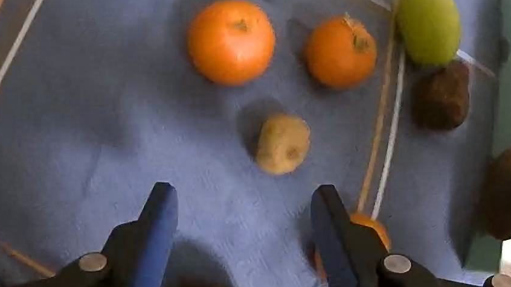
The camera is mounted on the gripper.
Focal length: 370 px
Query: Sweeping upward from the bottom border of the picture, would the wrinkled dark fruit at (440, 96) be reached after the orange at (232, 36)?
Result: No
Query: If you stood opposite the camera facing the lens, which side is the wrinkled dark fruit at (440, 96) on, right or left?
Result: Left
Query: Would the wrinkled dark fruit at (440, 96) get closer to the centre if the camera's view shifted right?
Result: Yes
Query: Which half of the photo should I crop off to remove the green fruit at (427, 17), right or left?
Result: Right
